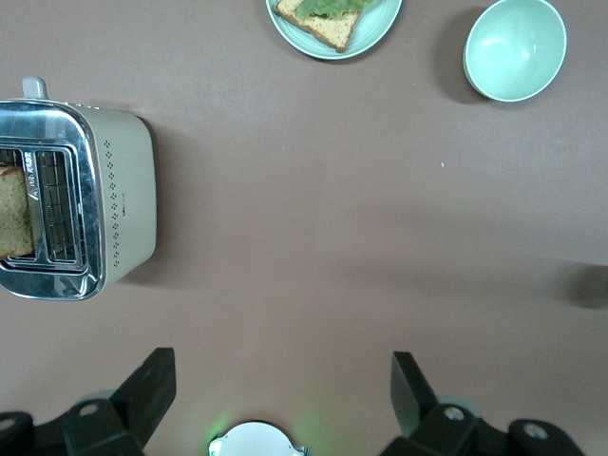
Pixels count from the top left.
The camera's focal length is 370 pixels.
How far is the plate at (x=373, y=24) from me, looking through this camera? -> About 53.5 cm.
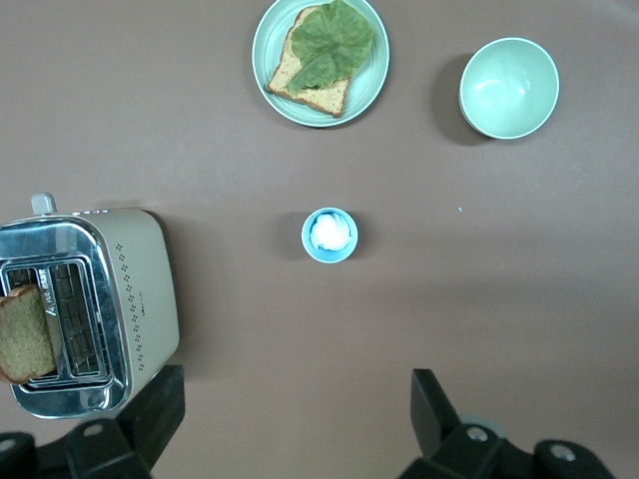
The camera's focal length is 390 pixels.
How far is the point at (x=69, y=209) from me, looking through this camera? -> About 61.9 cm.
